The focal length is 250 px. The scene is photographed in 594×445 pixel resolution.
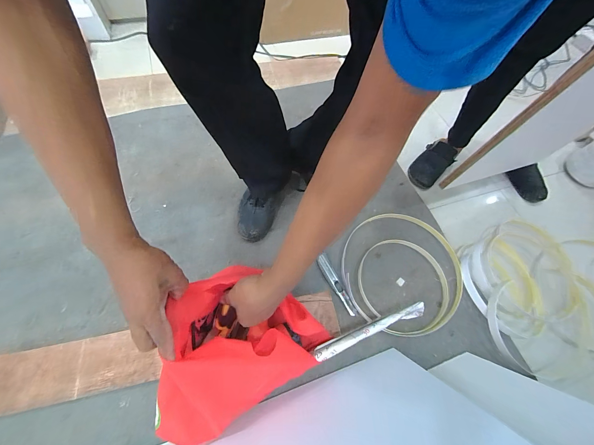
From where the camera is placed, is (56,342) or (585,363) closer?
(56,342)

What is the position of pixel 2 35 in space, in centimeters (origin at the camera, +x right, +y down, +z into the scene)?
(-23.3, -14.8, 20.0)

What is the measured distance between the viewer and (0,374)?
0.542 metres

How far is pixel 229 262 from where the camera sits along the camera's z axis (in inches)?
27.56

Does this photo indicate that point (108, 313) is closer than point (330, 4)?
Yes

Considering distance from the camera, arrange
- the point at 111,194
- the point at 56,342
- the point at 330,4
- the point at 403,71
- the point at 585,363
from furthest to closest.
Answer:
1. the point at 330,4
2. the point at 585,363
3. the point at 56,342
4. the point at 111,194
5. the point at 403,71

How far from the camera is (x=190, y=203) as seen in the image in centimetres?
78.1

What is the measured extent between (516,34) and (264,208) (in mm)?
611

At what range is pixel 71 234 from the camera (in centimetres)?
72.6

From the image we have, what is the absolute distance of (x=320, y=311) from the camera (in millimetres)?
644

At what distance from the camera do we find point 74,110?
24.0 cm

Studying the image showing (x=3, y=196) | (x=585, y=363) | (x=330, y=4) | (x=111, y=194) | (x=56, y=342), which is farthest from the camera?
(x=330, y=4)

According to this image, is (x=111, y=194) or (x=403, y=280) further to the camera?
(x=403, y=280)

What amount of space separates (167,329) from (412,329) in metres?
0.577

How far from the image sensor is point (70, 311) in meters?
0.624

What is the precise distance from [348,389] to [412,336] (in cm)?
20.8

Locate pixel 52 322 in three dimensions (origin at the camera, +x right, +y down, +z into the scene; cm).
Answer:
(-58.7, 24.1, 60.7)

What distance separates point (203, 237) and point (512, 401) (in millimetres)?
799

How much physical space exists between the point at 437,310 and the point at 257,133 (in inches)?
25.56

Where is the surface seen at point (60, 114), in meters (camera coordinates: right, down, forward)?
(-0.219, -0.100, 0.234)

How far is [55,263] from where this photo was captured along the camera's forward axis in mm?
688

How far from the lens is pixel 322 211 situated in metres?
0.305

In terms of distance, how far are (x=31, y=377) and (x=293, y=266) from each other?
0.667 metres
